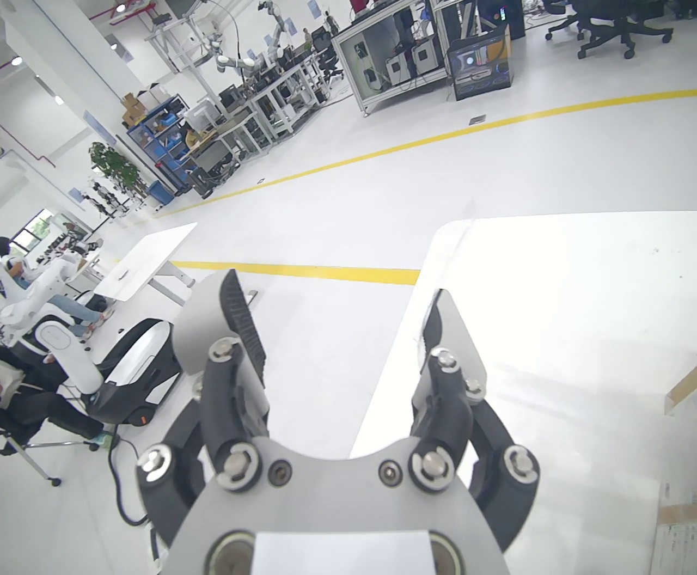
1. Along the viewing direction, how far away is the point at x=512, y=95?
1.87 m.
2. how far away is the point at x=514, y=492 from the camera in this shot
0.06 m.
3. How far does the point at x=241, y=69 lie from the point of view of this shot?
3.58 m.
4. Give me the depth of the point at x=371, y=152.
2.41 m.
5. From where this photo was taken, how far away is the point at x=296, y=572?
0.05 m.
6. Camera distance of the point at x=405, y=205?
1.71 m.
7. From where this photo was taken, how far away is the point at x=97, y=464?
1.72 m.
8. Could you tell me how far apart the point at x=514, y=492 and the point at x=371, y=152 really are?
2.72 m.
